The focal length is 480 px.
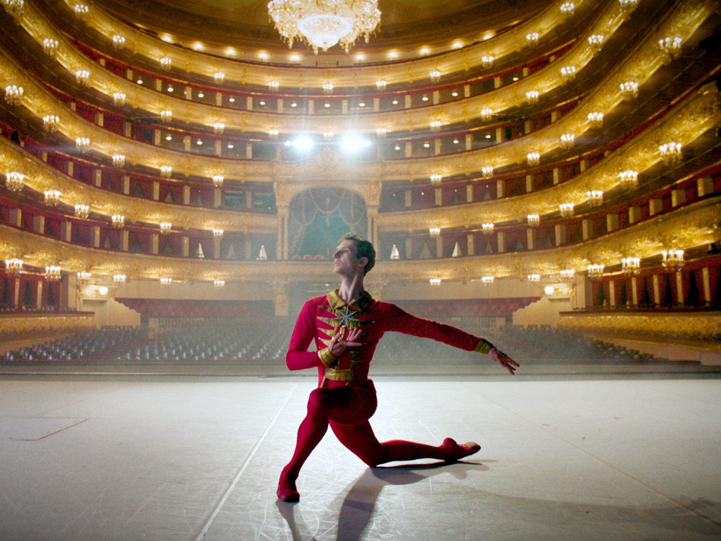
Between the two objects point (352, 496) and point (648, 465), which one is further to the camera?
point (648, 465)

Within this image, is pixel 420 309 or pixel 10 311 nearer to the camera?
pixel 10 311

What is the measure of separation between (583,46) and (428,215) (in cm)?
1138

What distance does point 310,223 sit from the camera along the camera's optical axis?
98.7 feet

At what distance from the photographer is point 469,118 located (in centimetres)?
2949

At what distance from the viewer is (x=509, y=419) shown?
181 inches

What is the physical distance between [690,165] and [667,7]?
5.03 metres

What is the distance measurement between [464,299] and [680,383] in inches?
845

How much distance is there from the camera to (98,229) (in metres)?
24.1

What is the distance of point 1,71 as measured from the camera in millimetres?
15184

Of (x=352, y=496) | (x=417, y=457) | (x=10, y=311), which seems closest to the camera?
(x=352, y=496)

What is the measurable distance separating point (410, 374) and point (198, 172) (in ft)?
78.6

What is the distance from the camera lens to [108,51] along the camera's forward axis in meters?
25.5

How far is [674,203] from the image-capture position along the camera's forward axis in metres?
17.4

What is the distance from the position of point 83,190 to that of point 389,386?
20597 millimetres

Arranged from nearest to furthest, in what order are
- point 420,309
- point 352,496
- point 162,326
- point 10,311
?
point 352,496, point 10,311, point 162,326, point 420,309

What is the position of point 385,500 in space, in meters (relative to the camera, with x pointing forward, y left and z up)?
(2.44, -0.12, -1.18)

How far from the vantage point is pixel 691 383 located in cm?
726

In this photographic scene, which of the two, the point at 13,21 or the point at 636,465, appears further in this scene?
the point at 13,21

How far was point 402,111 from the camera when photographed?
30.9m

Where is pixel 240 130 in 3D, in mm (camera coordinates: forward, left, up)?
(30803, 7950, 9181)

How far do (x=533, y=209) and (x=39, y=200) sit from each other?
22846 millimetres

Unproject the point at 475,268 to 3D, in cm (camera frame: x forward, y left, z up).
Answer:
(2675, -629, 12)
